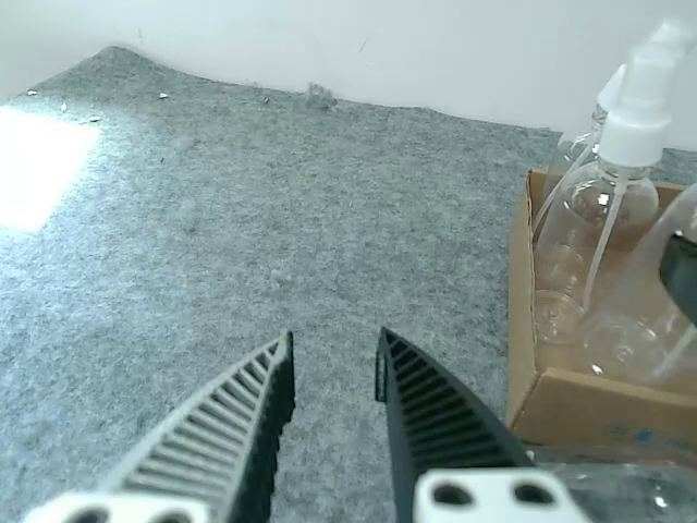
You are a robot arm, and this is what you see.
camera depth of point x=433, y=59 ... 20 in
camera depth of point x=513, y=21 ... 18 in
camera depth of point x=281, y=233 ... 14 in
camera depth of point x=170, y=224 ... 15 in
camera depth of point x=334, y=434 ... 10 in
camera depth of point x=168, y=37 ... 23 in
